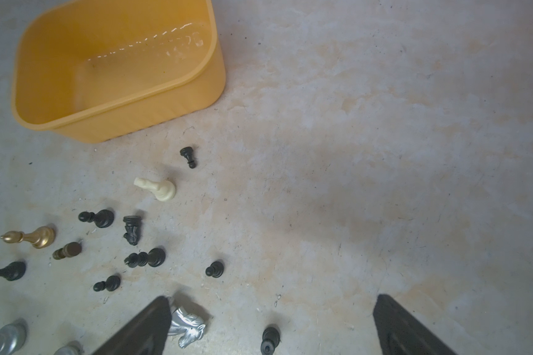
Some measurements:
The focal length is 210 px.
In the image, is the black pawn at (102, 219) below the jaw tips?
no
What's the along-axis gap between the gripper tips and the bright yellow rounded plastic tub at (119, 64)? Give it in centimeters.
roughly 27.8 centimeters
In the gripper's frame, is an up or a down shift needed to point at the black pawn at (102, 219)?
down
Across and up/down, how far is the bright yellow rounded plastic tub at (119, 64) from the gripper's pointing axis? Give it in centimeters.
left by 22.9 centimeters / up by 9.0 centimeters
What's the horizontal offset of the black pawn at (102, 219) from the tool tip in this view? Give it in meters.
left by 0.204 meters
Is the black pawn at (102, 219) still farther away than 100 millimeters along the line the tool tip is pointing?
yes
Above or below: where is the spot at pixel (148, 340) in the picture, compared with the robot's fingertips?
below
